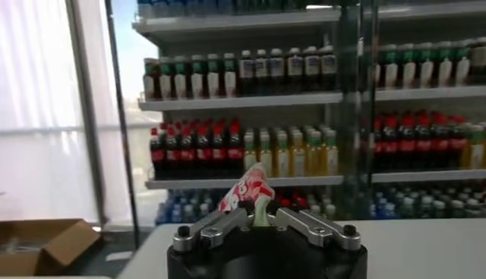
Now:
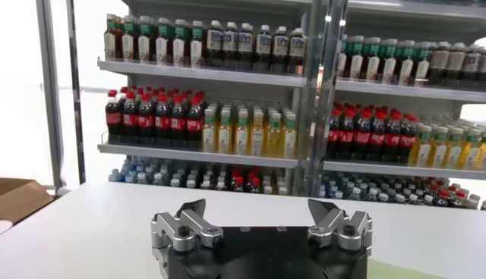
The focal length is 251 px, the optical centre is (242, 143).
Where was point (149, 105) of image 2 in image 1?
[189, 139]
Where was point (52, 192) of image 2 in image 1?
[98, 228]
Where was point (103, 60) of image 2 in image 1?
[143, 101]
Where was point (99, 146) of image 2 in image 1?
[147, 183]
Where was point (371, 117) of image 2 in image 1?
[414, 124]
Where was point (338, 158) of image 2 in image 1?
[385, 169]
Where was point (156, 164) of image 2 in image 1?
[199, 194]
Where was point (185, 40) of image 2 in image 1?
[219, 73]
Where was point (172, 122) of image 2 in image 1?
[214, 152]
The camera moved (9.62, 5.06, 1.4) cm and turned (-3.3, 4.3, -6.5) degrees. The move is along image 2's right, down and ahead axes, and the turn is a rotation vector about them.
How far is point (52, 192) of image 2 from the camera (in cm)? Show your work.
Same point in image 1: (98, 228)
Lens distortion: small
Without the rotation = (98, 228) rotated by (3.3, -4.3, 6.5) degrees = (66, 198)
Shift in x = 66 - 52 = 14 px
Pixels from centre = 66 - 242 = -176 px
Depth = (focal length * move right - pixels from centre * move ahead) / shift = (251 * 9.62 - (-176) * 1.4) / 14 = (2414.62 - (-246.4)) / 14 = 2661.02 / 14 = 190.1 cm
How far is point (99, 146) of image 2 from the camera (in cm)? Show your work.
Same point in image 1: (147, 183)
Lens distortion: small
Without the rotation = (147, 183) rotated by (3.3, -4.3, 6.5) degrees = (122, 157)
Shift in x = 122 - 99 = 23 px
Pixels from centre = 122 - 242 = -120 px
Depth = (focal length * move right - pixels from centre * move ahead) / shift = (251 * 9.62 - (-120) * 1.4) / 23 = (2414.62 - (-168)) / 23 = 2582.62 / 23 = 112.3 cm
